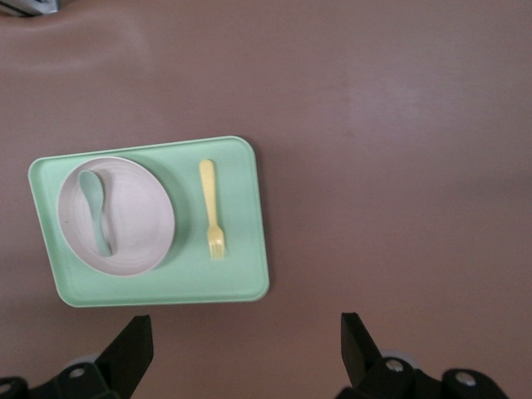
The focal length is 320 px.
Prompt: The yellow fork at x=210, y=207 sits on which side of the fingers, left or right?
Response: left

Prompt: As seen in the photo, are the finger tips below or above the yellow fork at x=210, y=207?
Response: below

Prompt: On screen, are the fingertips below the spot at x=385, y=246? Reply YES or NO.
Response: YES

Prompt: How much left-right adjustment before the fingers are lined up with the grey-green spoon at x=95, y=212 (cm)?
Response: left: 26.6

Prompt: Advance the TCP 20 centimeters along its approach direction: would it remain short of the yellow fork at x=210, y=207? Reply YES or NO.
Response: YES

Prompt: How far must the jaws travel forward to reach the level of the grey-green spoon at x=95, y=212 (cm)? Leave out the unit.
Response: 36.0

